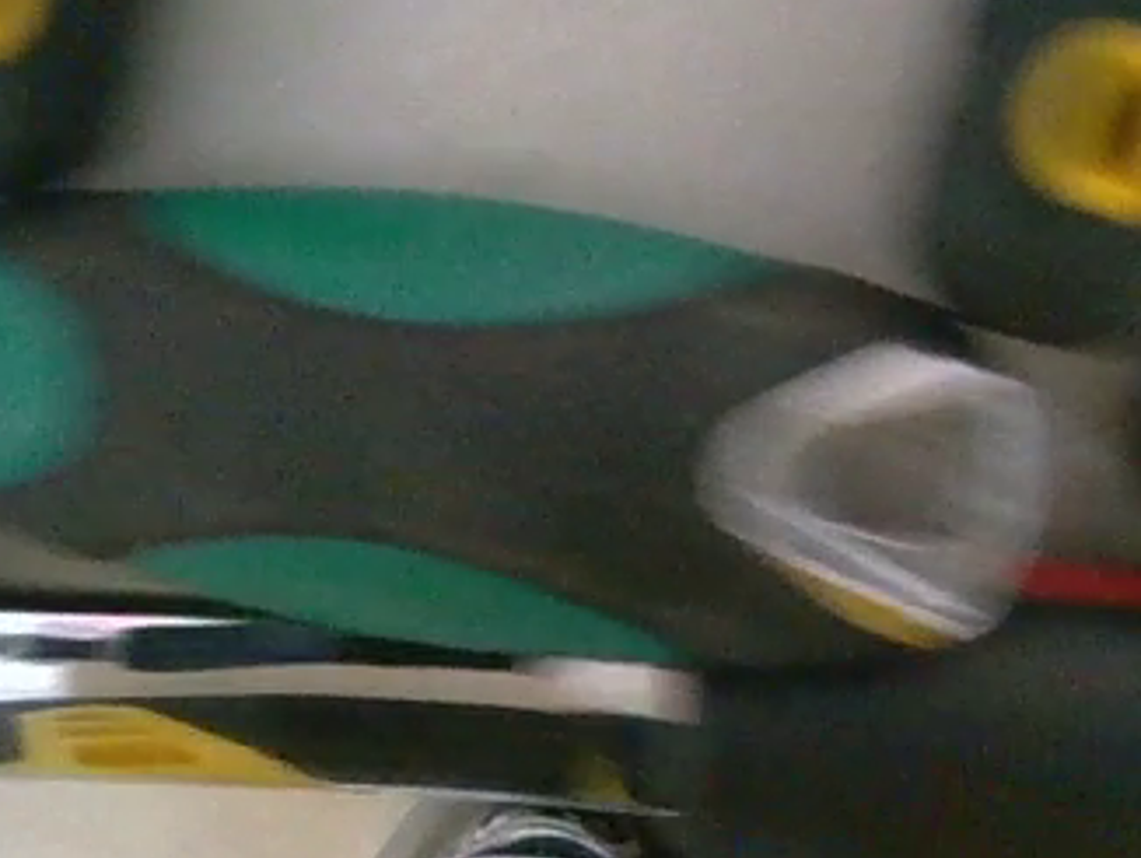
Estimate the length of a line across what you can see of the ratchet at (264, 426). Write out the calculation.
Real span ≈ 2.1 cm
Edge pixels: (241, 604), (296, 191)
Span in pixels = √((296 − 241)² + (604 − 191)²) = 417 px
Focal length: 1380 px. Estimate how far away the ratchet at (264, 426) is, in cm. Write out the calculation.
Depth = focal length × real span ÷ span in pixels = 1380 × 2.1 ÷ 417 = 6.9 cm
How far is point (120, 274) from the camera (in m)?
0.07
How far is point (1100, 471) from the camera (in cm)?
8.1
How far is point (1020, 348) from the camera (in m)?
0.08
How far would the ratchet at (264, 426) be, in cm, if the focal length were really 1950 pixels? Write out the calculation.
Depth = focal length × real span ÷ span in pixels = 1950 × 2.1 ÷ 417 = 9.8 cm
